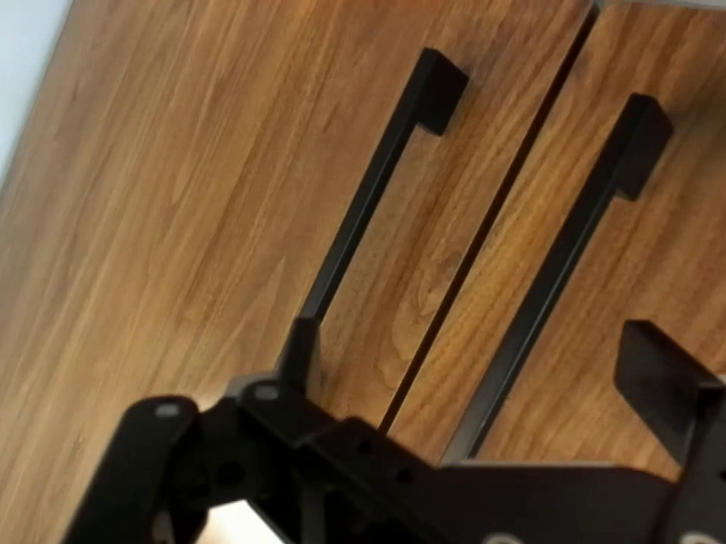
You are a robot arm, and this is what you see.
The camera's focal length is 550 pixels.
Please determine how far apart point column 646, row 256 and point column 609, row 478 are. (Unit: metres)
Roughly 0.157 m in a straight line.
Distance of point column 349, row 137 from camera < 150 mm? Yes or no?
No
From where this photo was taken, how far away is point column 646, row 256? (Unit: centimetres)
I'd say 22.6 cm.
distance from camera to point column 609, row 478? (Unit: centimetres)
Approximately 9.3 cm.
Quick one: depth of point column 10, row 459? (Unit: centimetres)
51.8 cm from the camera.
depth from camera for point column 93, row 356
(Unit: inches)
The depth is 18.2 in.
